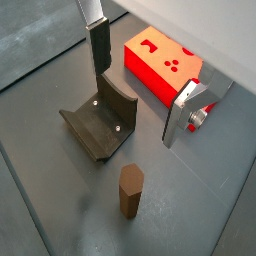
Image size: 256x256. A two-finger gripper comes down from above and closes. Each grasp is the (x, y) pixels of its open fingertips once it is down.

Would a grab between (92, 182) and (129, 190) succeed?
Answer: No

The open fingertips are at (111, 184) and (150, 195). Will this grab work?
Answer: Yes

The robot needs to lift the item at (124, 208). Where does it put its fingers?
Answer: [[112, 186], [149, 193]]

